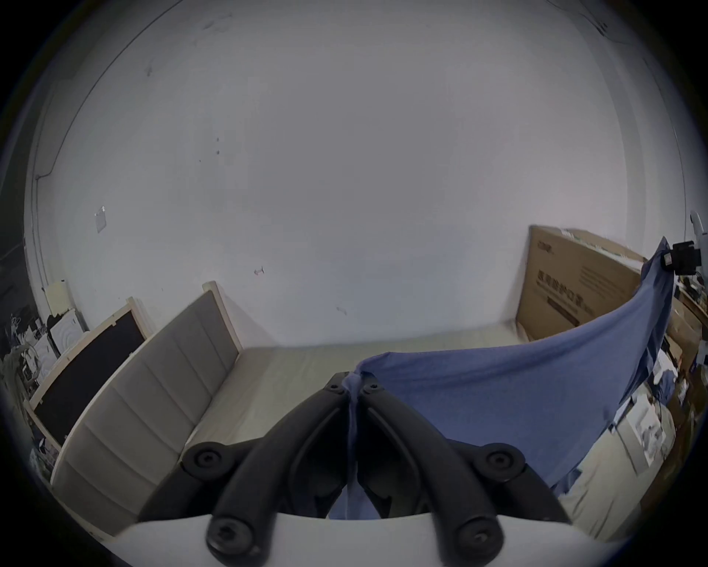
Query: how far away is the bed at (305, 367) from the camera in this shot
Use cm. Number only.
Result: 83.6
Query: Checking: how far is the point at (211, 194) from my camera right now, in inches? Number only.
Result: 28.0
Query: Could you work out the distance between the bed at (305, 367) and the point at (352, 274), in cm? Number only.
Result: 44.5
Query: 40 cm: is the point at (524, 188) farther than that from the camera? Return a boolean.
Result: True
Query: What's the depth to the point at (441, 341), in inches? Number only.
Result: 34.5
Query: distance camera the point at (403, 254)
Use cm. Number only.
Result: 81.1
